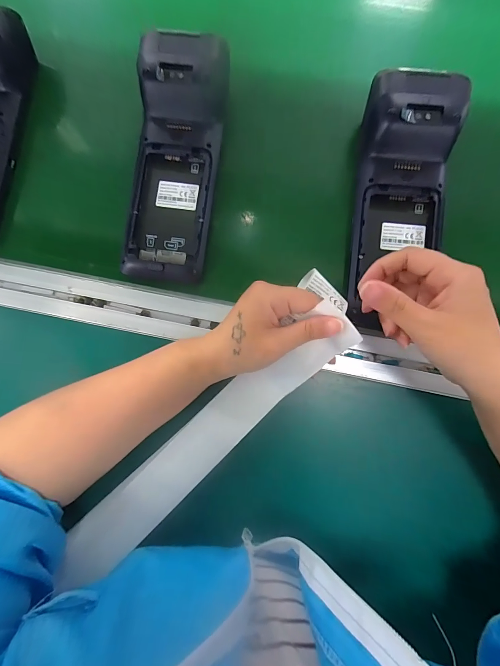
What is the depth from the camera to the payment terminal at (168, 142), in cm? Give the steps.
Edges: (183, 31), (164, 282)
Physical size across the view ≈ 23.6 cm
Apparent size = √((183 - 164)² + (282 - 31)²) = 252 px
Focal length ≈ 320 px
Distance = focal length × physical size / apparent size = 320 × 23.6 / 252 = 30.0 cm
